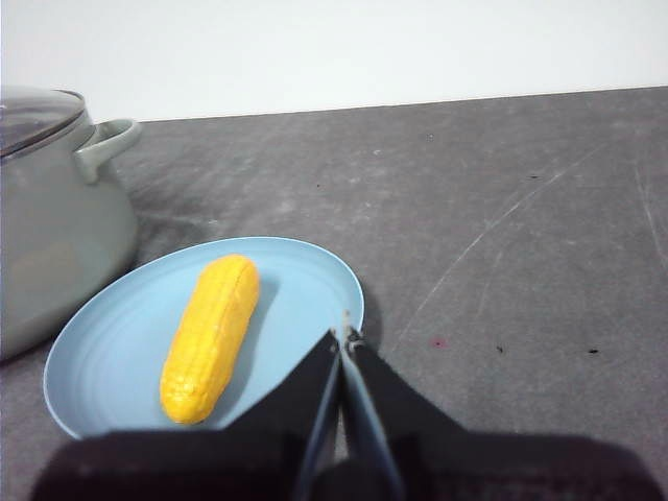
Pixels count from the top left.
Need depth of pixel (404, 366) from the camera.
28.7 cm.
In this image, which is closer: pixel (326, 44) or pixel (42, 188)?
Pixel (42, 188) is closer to the camera.
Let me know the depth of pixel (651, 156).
About 48.8 cm from the camera.
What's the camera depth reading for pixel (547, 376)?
26.9 cm, roughly.
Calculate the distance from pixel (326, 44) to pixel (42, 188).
Somewhere around 51.9 cm.
